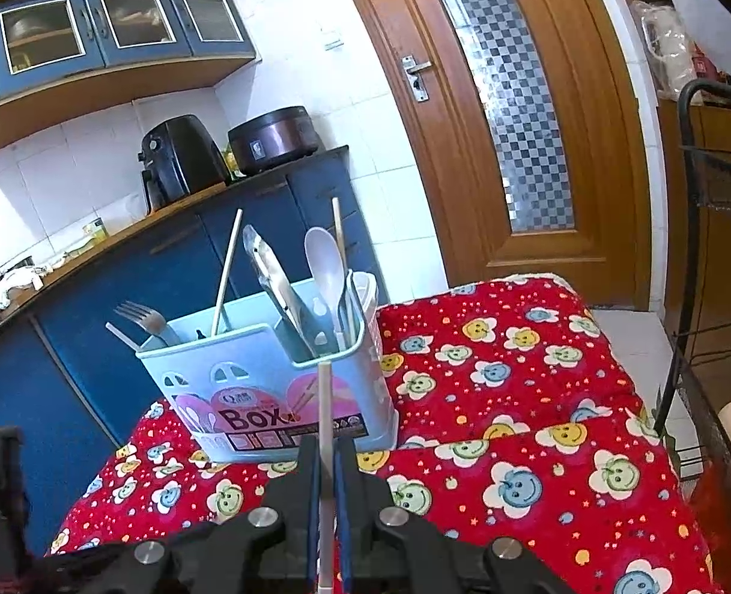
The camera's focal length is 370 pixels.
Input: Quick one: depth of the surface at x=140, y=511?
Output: 25.7 centimeters
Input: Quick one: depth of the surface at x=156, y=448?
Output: 35.9 centimeters
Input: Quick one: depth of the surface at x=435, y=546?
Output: 6.1 centimeters
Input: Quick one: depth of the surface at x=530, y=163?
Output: 115.6 centimeters
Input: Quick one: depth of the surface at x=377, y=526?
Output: 6.9 centimeters
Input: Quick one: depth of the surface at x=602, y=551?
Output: 13.9 centimeters
